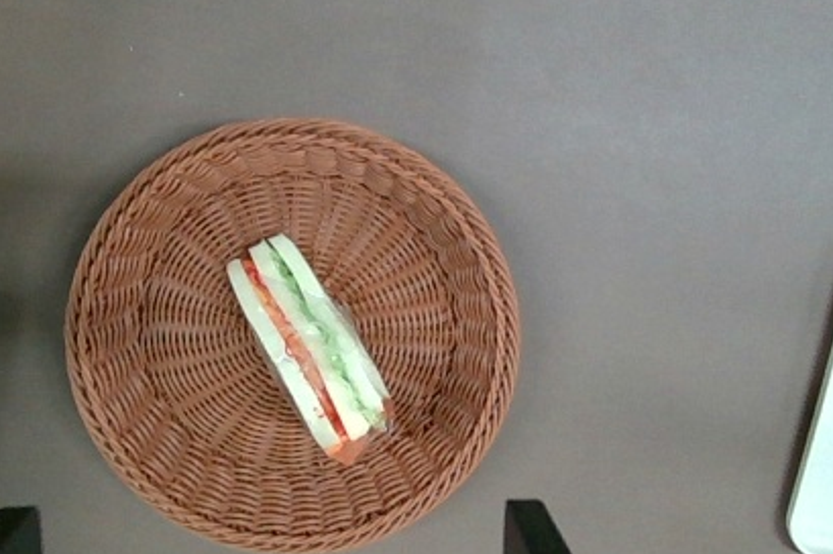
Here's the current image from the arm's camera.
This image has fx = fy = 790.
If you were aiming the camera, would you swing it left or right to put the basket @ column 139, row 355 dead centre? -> Left
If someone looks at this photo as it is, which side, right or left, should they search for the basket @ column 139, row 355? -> Left
